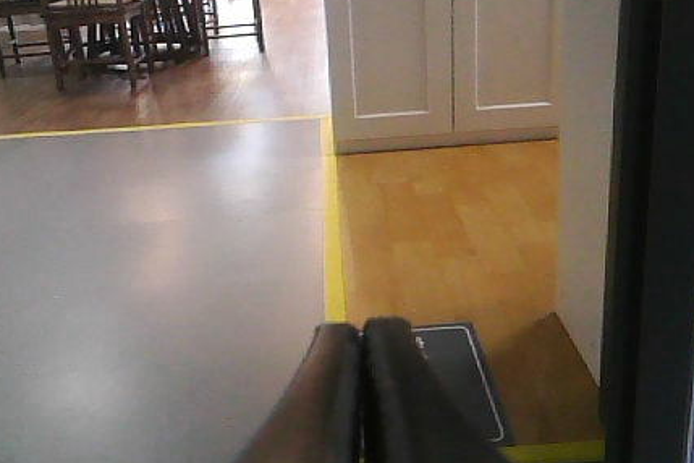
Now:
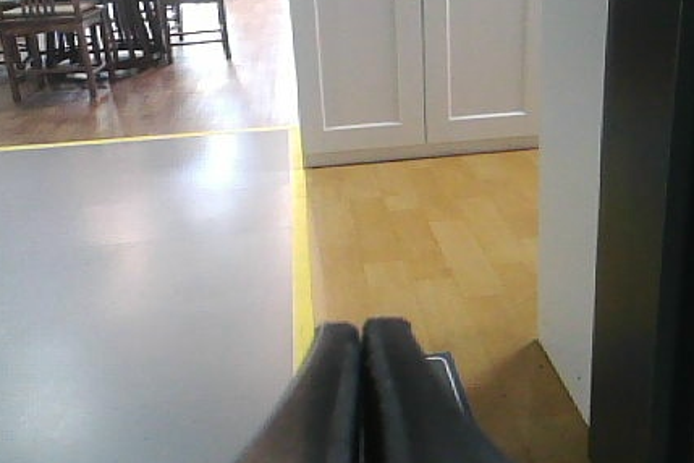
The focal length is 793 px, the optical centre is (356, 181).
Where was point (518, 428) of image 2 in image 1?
[534, 391]
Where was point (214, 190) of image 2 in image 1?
[247, 174]
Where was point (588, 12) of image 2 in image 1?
[603, 1]
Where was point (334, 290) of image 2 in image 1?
[363, 266]
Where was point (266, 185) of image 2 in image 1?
[298, 170]
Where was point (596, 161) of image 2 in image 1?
[609, 140]
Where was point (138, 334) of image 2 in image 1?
[179, 302]
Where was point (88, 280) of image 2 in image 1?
[132, 254]
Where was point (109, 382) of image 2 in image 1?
[153, 344]
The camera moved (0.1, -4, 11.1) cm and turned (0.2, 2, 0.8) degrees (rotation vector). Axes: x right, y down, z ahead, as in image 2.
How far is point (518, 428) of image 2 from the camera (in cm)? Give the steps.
Same point in image 1: (534, 391)
Lens distortion: small
With the camera's turn undone = (534, 391) rotated by (-0.2, -2, -0.8) degrees = (508, 390)
Parallax in y = 390 − 428 = -38 px
Pixels from centre = 390 − 181 = 209 px
Depth = (focal length × move down − pixels from centre × move ahead) / parallax = (793 × (-4) − 209 × 11.1) / (-38) = (-3172 − 2319.9) / (-38) = -5491.9 / (-38) = 144.5 cm
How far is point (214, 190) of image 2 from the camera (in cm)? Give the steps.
Same point in image 1: (247, 174)
Lens distortion: small
With the camera's turn undone = (247, 174) rotated by (-0.2, -2, -0.8) degrees = (219, 178)
Parallax in y = 178 − 190 = -12 px
Pixels from centre = 178 − 181 = -3 px
Depth = (focal length × move down − pixels from centre × move ahead) / parallax = (793 × (-4) − (-3) × 11.1) / (-12) = (-3172 − (-33.3)) / (-12) = -3138.7 / (-12) = 261.6 cm
